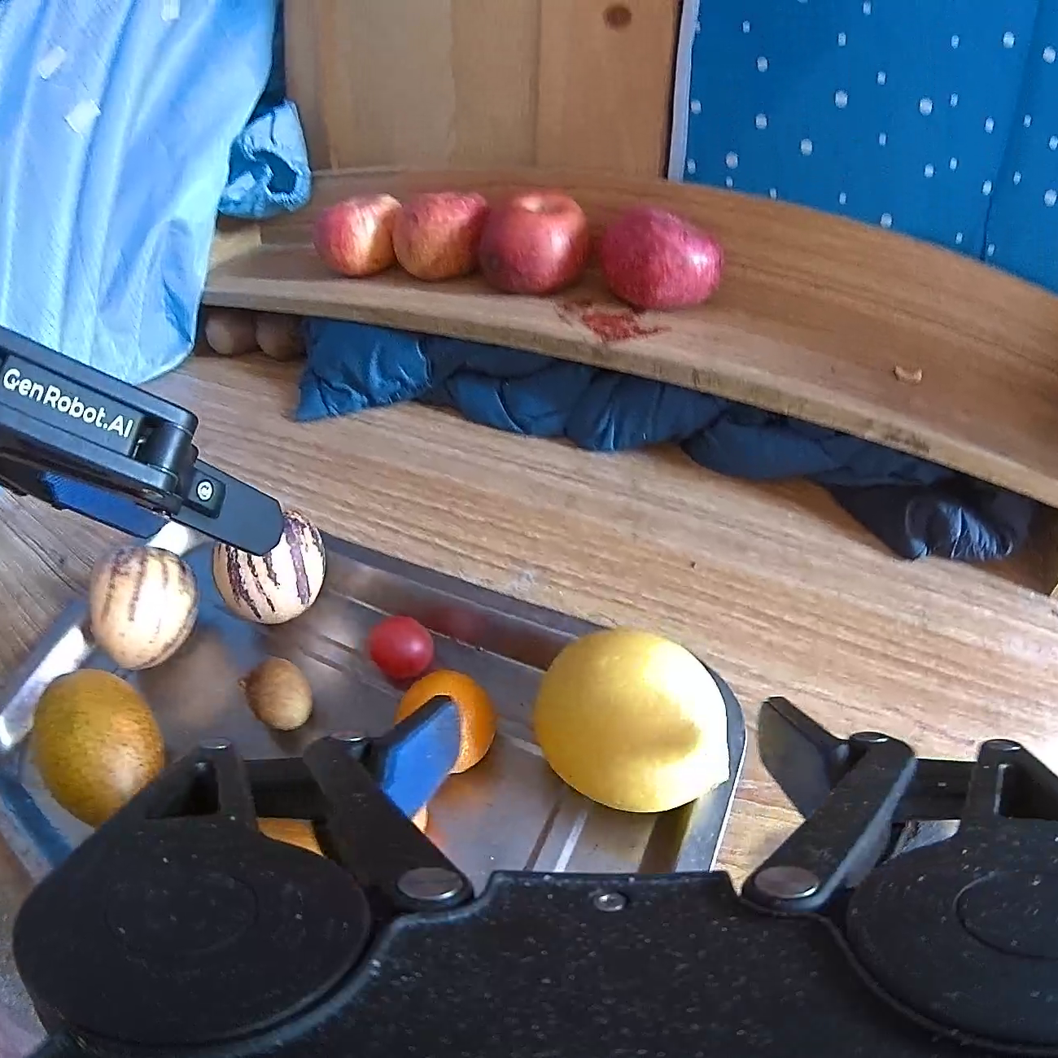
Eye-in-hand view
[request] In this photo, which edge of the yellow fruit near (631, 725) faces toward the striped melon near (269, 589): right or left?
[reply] left
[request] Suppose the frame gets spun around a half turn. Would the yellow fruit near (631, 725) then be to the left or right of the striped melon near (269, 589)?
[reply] left
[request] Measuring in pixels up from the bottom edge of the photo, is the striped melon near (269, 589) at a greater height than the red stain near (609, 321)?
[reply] no
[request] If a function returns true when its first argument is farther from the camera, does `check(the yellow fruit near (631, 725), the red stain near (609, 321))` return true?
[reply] no
